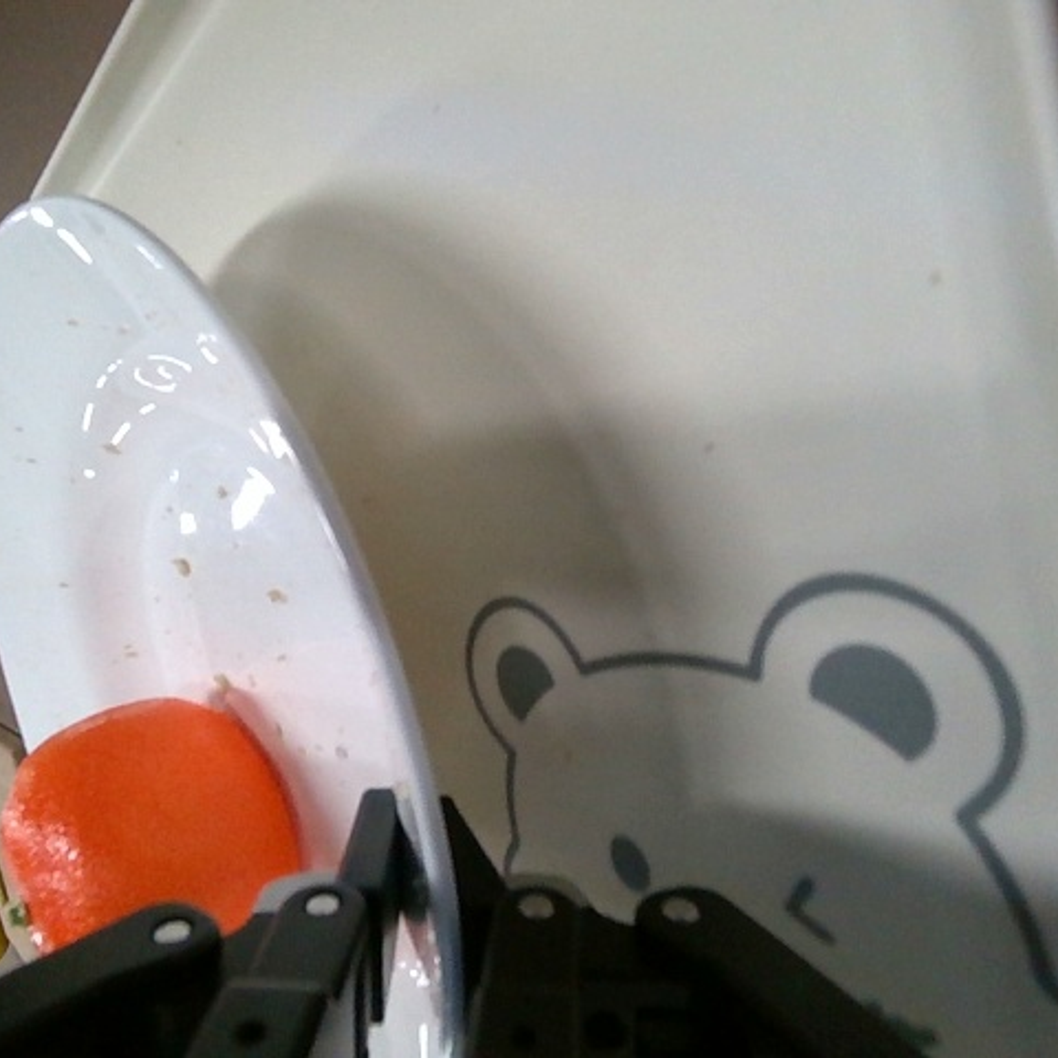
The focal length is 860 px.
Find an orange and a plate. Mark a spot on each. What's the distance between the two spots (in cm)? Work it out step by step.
Orange: at (153, 803), depth ~ 18.8 cm
Plate: at (162, 538), depth ~ 23.3 cm
Gap in the image plane ~ 6.0 cm
Depth gap = 23.3 - 18.8 = 4.5 cm
Straight-line distance = sqrt(gap in the image plane**2 + depth gap**2) = sqrt(6.0**2 + 4.5**2) = 7.5 cm
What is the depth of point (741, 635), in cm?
12.8
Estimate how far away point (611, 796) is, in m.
0.16
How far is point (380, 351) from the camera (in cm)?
18.1
